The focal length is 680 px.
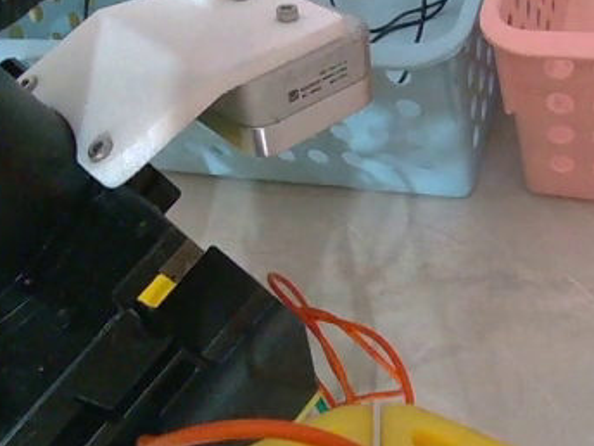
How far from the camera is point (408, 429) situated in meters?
0.083

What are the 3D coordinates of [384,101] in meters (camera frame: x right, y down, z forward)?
(0.029, -0.040, 0.222)

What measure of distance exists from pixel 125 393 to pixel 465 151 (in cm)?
14.7

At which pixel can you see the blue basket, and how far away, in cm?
[341, 159], 26.2 cm

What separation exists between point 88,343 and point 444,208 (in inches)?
6.45

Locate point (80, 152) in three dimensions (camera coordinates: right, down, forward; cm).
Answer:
(-4.6, -1.5, 15.0)

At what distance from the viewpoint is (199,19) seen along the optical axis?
0.167 metres

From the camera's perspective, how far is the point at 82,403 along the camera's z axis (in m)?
0.139

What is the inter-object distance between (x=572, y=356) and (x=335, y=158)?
11.2cm

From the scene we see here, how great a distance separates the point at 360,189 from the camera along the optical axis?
280 millimetres

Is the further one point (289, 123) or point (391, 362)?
point (391, 362)

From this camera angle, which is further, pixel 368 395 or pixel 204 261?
pixel 368 395

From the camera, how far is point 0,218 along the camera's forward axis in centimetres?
13.5

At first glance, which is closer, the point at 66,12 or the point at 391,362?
the point at 391,362

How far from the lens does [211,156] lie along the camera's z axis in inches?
11.52

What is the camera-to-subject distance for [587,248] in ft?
0.759

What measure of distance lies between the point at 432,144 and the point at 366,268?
2.14 inches

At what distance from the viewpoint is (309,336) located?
24.6cm
